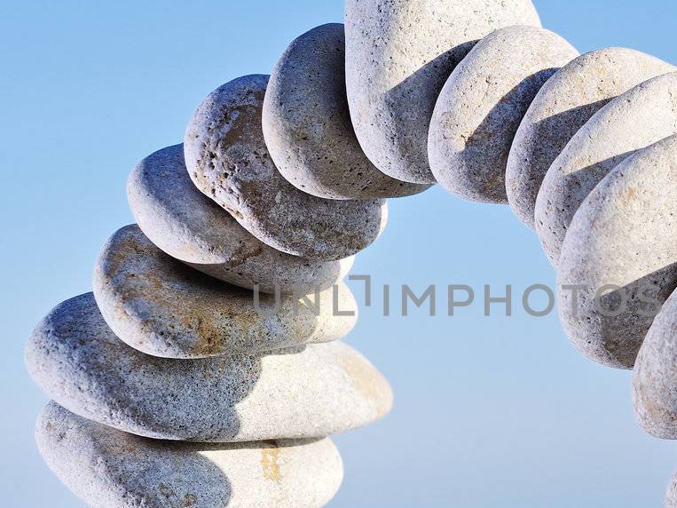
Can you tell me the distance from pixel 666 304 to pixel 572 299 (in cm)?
29

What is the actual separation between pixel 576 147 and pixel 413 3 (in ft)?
2.62

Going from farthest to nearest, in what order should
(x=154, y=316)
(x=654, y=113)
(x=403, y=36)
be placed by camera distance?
(x=154, y=316)
(x=403, y=36)
(x=654, y=113)

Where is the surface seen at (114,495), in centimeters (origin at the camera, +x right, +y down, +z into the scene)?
(-78, 85, 468)

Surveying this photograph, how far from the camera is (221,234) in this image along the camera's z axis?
4438mm

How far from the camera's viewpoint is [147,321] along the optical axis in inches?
174

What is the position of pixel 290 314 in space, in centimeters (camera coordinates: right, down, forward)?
(-17, 22, 471)

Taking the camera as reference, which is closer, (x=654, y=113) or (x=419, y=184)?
(x=654, y=113)

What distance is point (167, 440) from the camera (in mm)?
4780

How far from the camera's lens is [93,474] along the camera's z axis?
4.73 meters

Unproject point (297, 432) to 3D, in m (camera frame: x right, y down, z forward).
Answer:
(-0.15, 0.66, 4.87)

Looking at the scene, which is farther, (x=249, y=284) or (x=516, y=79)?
(x=249, y=284)

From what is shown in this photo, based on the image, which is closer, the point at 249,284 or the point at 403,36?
the point at 403,36

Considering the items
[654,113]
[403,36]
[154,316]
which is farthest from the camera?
[154,316]

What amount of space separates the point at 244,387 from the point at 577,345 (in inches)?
81.8

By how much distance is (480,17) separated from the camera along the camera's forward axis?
351cm

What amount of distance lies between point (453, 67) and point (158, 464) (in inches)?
77.6

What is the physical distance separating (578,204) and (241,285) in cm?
200

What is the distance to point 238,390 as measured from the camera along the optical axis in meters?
4.75

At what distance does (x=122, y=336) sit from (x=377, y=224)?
94 centimetres

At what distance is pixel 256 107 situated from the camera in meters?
4.30

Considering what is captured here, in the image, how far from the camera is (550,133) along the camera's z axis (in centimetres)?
307

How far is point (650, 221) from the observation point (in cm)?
264
